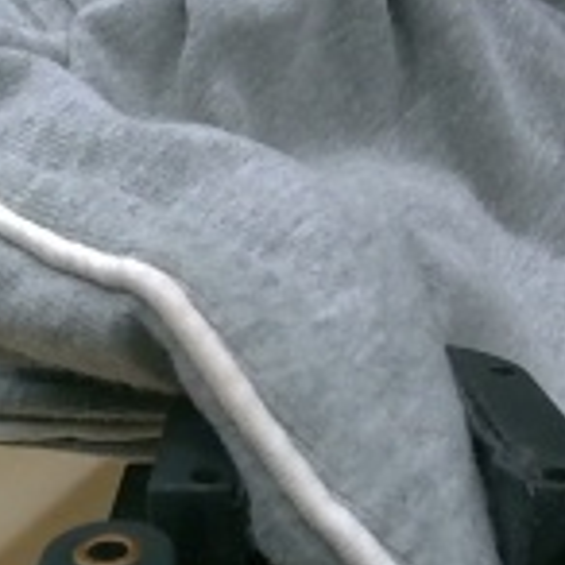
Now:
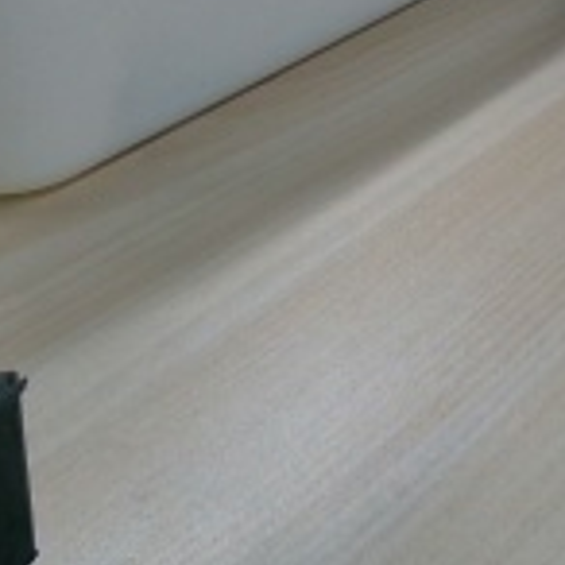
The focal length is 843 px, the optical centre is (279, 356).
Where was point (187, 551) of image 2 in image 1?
out of view
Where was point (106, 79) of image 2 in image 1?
out of view
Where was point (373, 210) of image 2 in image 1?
out of view
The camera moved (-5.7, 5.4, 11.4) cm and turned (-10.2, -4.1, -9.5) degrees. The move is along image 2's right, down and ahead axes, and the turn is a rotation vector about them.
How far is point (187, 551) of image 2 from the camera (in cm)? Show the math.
Same point in image 1: out of view, so can't triangulate
Depth by eye ≈ 15.1 cm
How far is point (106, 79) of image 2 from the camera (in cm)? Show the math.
Same point in image 1: out of view, so can't triangulate
Depth by eye ≈ 17.7 cm
